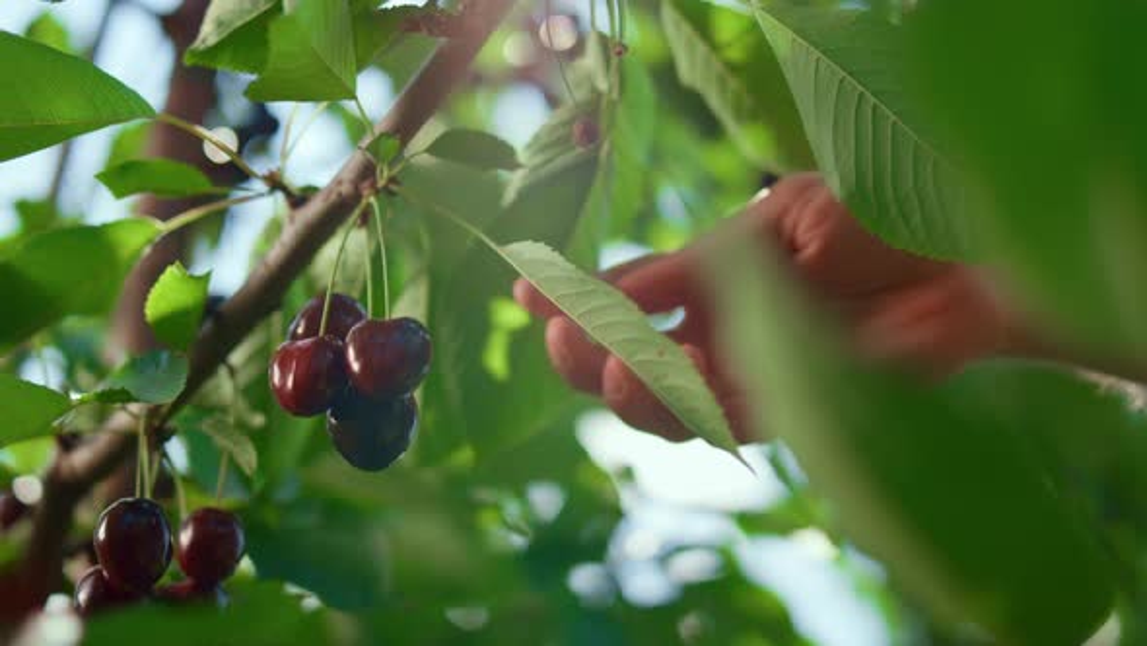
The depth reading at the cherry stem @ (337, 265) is 20.8 inches.
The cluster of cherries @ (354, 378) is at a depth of 19.7 inches.
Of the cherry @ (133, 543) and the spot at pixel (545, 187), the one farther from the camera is the spot at pixel (545, 187).
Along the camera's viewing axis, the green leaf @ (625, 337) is 17.5 inches out.
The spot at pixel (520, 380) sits 24.8 inches from the camera.
